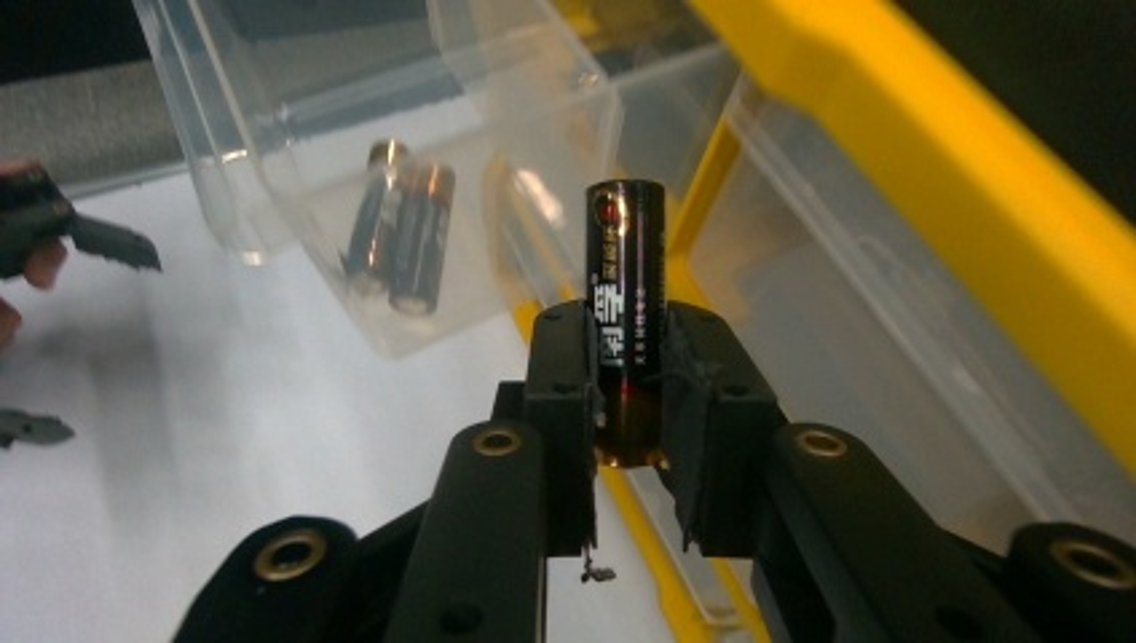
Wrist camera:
Input: Judging by the image, how wide do you think the small dark battery located at (625, 202) is?
Output: roughly 1.1 centimeters
Input: how long the small dark battery located at (625, 202) is?
Output: roughly 4.4 centimeters
Input: Guess how far the small dark battery located at (625, 202) is from the lens.
Output: roughly 8.9 centimeters
